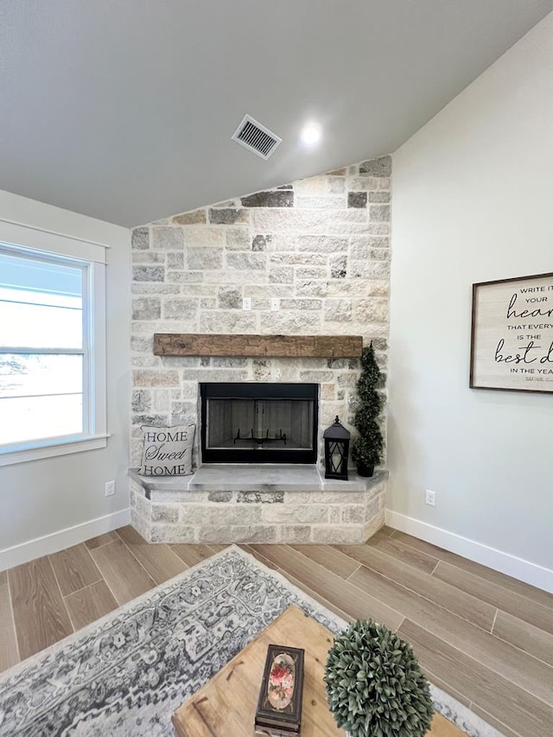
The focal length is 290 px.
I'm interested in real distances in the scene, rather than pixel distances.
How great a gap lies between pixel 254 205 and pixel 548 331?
215 centimetres

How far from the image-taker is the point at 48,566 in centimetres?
188

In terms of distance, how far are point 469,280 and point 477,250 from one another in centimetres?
19

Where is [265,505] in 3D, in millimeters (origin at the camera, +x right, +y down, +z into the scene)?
(-78, 996, 2107)

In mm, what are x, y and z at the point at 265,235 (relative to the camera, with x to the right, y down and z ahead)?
(-86, -1065, 2328)

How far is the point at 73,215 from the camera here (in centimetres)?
206

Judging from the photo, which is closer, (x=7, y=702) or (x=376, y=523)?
(x=7, y=702)

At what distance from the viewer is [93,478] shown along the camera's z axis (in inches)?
86.9

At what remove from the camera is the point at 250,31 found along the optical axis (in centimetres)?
130

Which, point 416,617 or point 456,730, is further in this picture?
point 416,617

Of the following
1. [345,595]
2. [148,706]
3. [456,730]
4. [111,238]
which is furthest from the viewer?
[111,238]

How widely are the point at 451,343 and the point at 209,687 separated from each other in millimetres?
2175

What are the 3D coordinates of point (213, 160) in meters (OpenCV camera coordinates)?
(-0.41, -1.36, 1.90)

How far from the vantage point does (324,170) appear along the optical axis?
7.55 feet

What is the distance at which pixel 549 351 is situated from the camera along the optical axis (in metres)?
1.67

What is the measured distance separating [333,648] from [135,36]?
7.52ft

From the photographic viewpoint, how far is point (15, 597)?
5.33 feet

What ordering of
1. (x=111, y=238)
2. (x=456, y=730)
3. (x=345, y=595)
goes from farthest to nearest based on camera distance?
(x=111, y=238)
(x=345, y=595)
(x=456, y=730)

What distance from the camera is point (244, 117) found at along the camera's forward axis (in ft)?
5.54

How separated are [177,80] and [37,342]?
5.88 ft

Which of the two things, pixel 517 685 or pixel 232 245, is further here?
pixel 232 245

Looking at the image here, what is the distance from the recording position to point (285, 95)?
1.62 metres

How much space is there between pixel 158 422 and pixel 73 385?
67 centimetres
